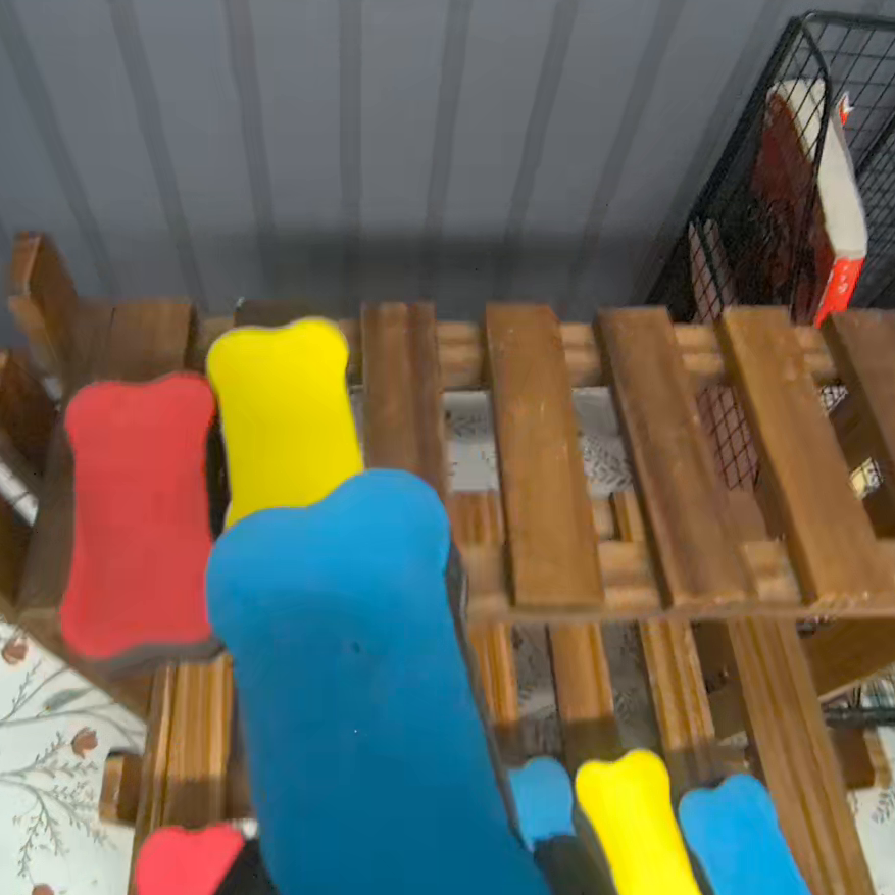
Width-wise, the red eraser @ <135, 426> comes in at 3 cm.
At its longest, the red eraser @ <135, 426> measures roughly 7 cm.
The vector from the red eraser @ <135, 426> to the yellow eraser @ <618, 792> has a length of 21 cm.
Comparing the red eraser @ <135, 426> with the yellow eraser @ <618, 792>, the nearer to the camera is the red eraser.
